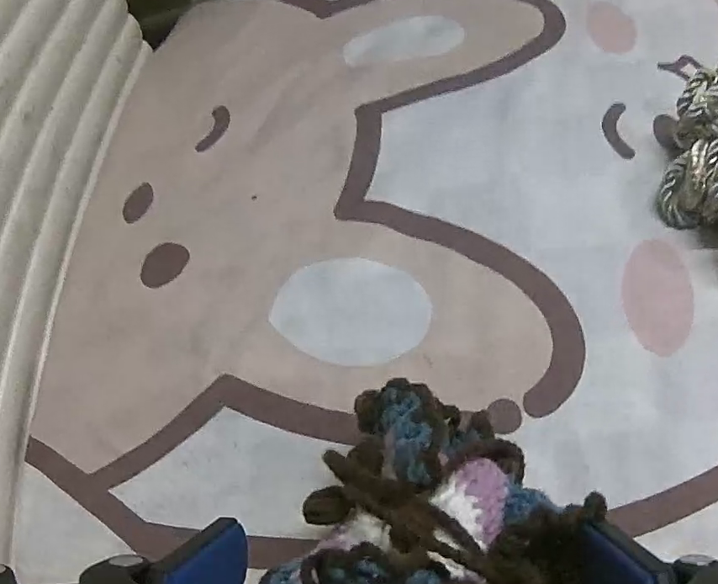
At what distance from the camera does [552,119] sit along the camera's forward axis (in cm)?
27.6

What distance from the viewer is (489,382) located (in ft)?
0.706

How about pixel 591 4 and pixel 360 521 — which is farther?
pixel 591 4

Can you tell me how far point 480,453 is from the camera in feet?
0.484

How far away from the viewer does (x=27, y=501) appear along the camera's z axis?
0.782 ft

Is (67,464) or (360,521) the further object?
(67,464)

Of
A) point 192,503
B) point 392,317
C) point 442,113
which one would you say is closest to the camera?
point 192,503

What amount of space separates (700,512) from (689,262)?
0.100m

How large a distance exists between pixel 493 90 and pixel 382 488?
0.220 m

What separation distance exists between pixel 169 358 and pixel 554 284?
0.157 m

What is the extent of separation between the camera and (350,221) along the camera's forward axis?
26.6cm

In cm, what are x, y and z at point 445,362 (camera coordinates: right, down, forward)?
(3.1, 2.5, 22.3)

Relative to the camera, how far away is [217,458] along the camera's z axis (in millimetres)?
223

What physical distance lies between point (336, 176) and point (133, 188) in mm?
112

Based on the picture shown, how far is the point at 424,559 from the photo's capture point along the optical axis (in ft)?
0.422

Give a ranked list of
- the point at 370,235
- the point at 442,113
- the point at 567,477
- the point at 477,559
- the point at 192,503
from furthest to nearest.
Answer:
1. the point at 442,113
2. the point at 370,235
3. the point at 192,503
4. the point at 567,477
5. the point at 477,559

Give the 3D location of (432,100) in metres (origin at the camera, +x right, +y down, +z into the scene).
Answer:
(0.034, -0.094, 0.295)

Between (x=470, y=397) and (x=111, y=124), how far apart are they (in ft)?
0.882

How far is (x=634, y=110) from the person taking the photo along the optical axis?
0.889 ft

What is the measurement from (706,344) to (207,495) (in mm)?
193

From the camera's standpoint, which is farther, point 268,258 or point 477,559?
point 268,258

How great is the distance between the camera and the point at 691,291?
0.715 feet

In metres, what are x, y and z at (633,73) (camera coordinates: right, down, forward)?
(0.135, -0.116, 0.285)
